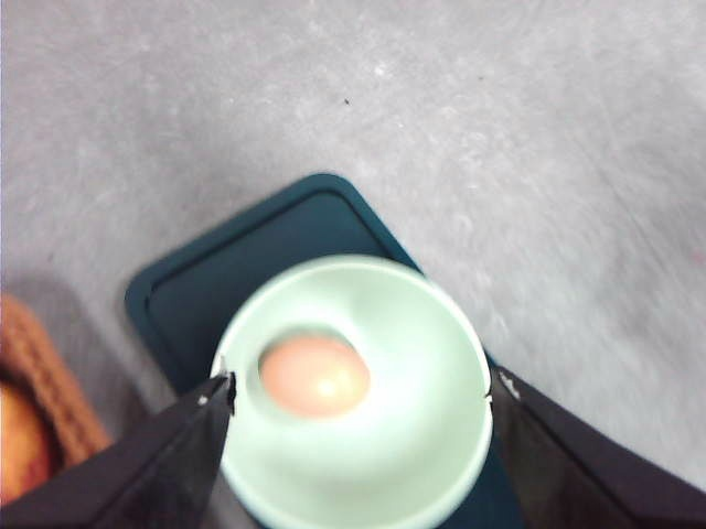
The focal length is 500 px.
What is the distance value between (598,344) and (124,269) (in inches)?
11.92

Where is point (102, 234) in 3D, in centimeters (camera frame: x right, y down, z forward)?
(-16.8, -1.9, 31.8)

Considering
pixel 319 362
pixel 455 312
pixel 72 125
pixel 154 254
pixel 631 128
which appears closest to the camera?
pixel 455 312

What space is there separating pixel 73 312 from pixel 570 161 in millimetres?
348

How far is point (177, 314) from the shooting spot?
0.991 feet

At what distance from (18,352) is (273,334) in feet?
0.382

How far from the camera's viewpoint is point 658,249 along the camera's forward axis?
35.1cm

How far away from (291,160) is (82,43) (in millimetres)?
182

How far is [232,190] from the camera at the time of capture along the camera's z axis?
33.7 centimetres

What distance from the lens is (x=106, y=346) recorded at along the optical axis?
0.964 ft

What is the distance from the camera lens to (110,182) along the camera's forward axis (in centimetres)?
33.2

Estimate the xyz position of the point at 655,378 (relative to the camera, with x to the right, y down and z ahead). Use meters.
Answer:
(0.183, 0.073, 0.319)

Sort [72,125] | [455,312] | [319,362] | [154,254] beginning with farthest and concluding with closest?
1. [72,125]
2. [154,254]
3. [319,362]
4. [455,312]

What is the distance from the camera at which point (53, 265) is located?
0.309m

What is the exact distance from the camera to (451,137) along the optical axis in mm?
367

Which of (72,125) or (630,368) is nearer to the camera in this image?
(630,368)

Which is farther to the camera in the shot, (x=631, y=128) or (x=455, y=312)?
(x=631, y=128)

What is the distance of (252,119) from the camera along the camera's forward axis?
35.9 cm

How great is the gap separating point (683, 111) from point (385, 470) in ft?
1.170

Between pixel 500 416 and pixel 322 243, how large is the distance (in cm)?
22.3

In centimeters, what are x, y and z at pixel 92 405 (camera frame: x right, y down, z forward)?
(-15.4, 7.9, 28.2)

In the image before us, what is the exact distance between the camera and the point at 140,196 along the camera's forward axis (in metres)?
0.330

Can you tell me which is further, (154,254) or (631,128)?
(631,128)
